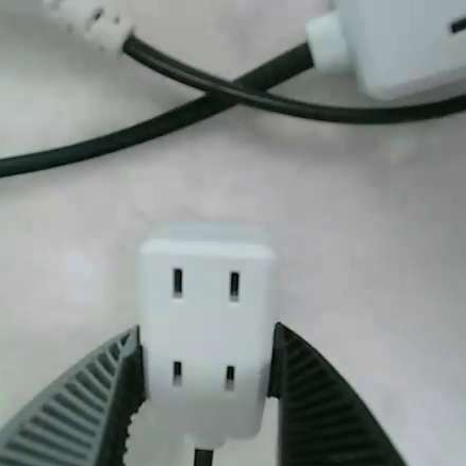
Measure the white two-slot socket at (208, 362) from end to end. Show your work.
Real size ≈ 5.5 cm
Endpoints: (206, 225), (210, 448)
Apparent size = √((210 − 206)² + (448 − 225)²) = 223 px
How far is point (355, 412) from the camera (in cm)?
9.2
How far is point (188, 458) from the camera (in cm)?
14.5
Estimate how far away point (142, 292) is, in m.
0.110
